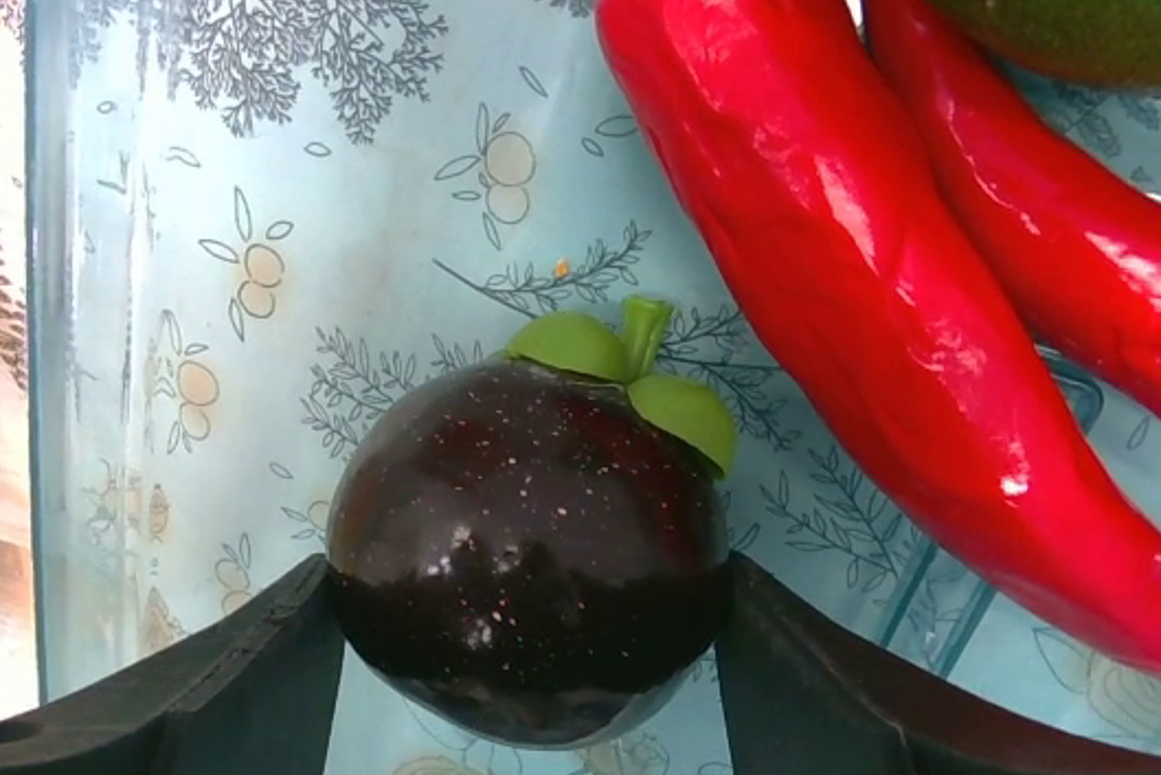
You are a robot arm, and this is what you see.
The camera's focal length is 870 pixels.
breadth of the dark round fruit @ x=527, y=549 - 5.9 centimeters
the green fruit @ x=1107, y=7 distance from viewpoint - 8.6 centimeters
the dark round fruit @ x=527, y=549 distance from viewpoint - 11.6 centimeters
